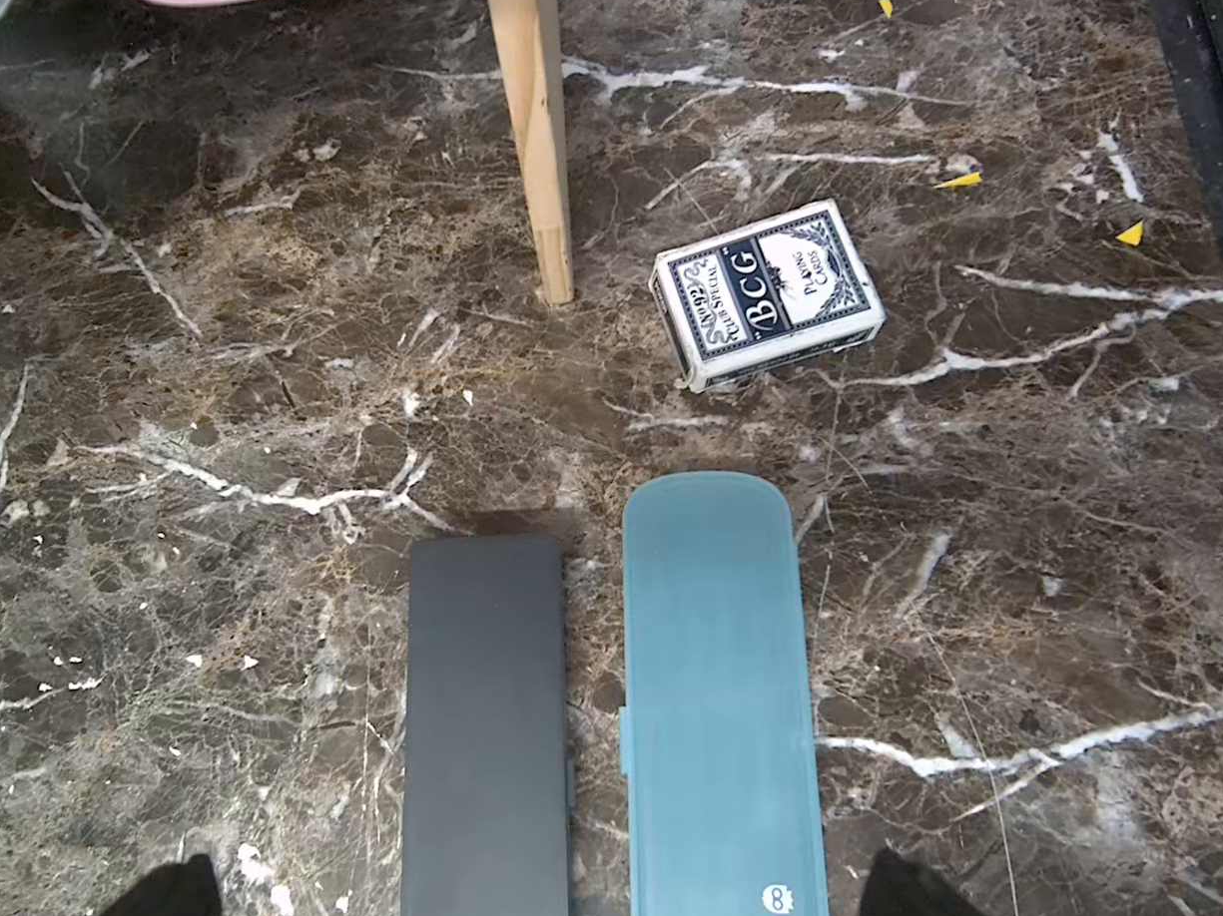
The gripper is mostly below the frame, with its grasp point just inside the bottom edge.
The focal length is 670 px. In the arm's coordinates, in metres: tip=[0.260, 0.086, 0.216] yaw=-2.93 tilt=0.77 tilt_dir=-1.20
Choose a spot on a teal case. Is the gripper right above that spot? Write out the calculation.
Teal case: at (717, 770)
Going straight down, the gripper lands at: (608, 779)
Error right in the image: about 0.045 m
Error up in the image: about 0.005 m
Image right, in the arm's axes = (cos(yaw), sin(yaw)) = (cos(-2.93), sin(-2.93)) = (-0.978, -0.210)
Image up, in the arm's axes = (-sin(yaw), cos(yaw)) = (0.210, -0.978)
Move = error right * image right + error up * image up = 0.045 * (-0.978, -0.210) + 0.005 * (0.210, -0.978) = (-0.043, -0.014) m
New position = tip + move = (0.260, 0.086) + (-0.043, -0.014) = (0.217, 0.072) m
Distance to move = sqrt((-0.043)^2 + (-0.014)^2) = 0.045 m
Lined up (within 0.02 m)? 0.045 >= 0.02, so no
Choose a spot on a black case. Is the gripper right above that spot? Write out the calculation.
Black case: at (484, 805)
Going straight down, the gripper lands at: (608, 779)
Error right in the image: about -0.050 m
Error up in the image: about -0.009 m
Image right, in the arm's axes = (cos(yaw), sin(yaw)) = (cos(-2.93), sin(-2.93)) = (-0.978, -0.210)
Image up, in the arm's axes = (-sin(yaw), cos(yaw)) = (0.210, -0.978)
Move = error right * image right + error up * image up = -0.050 * (-0.978, -0.210) + (-0.009) * (0.210, -0.978) = (0.047, 0.019) m
New position = tip + move = (0.260, 0.086) + (0.047, 0.019) = (0.307, 0.105) m
Distance to move = sqrt(0.047^2 + 0.019^2) = 0.051 m
Lined up (within 0.02 m)? 0.051 >= 0.02, so no
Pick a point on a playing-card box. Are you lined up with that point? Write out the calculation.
Playing-card box: at (770, 295)
Going straight down, the gripper lands at: (608, 779)
Error right in the image: about 0.083 m
Error up in the image: about 0.203 m
Image right, in the arm's axes = (cos(yaw), sin(yaw)) = (cos(-2.93), sin(-2.93)) = (-0.978, -0.210)
Image up, in the arm's axes = (-sin(yaw), cos(yaw)) = (0.210, -0.978)
Move = error right * image right + error up * image up = 0.083 * (-0.978, -0.210) + 0.203 * (0.210, -0.978) = (-0.039, -0.216) m
New position = tip + move = (0.260, 0.086) + (-0.039, -0.216) = (0.221, -0.130) m
Distance to move = sqrt((-0.039)^2 + (-0.216)^2) = 0.219 m
Lined up (within 0.02 m)? 0.219 >= 0.02, so no
